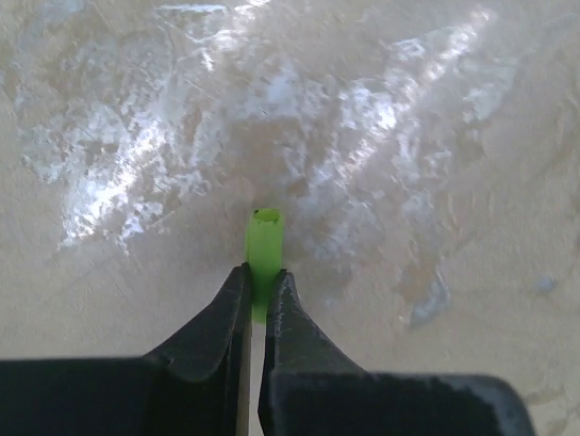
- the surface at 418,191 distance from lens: 15 centimeters
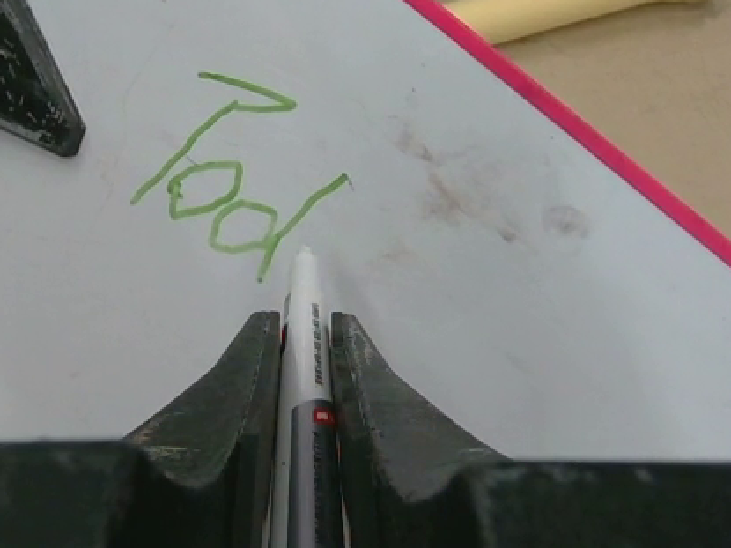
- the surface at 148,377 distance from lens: 25 centimeters
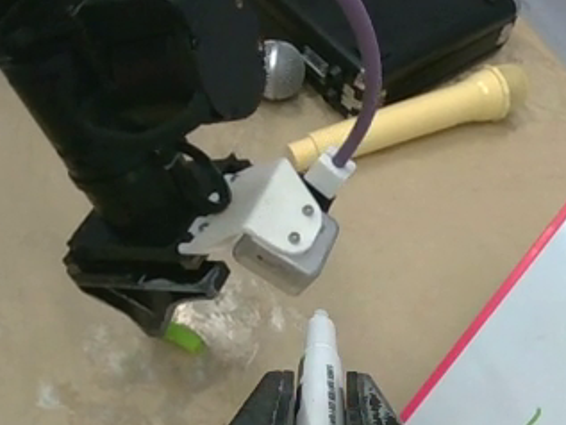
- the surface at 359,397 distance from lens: 12 centimeters
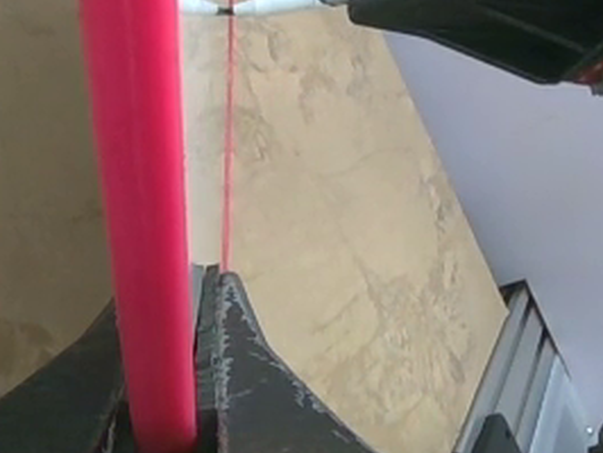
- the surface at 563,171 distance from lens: 75 centimeters
